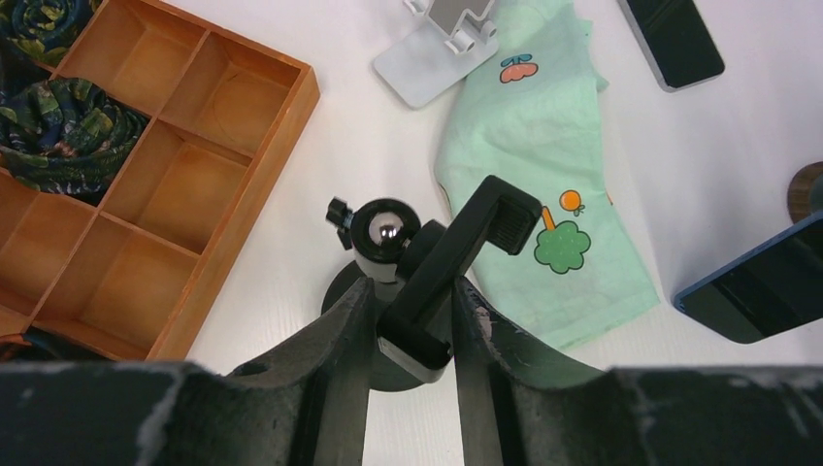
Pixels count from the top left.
The gap between the jaw tips and the soft mint cloth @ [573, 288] is about 25.1 centimetres.
To be in line with the phone @ [758, 298], the fingertips should slide 26.4 centimetres right.
The camera sees the phone @ [758, 298] at a depth of 31.8 centimetres.
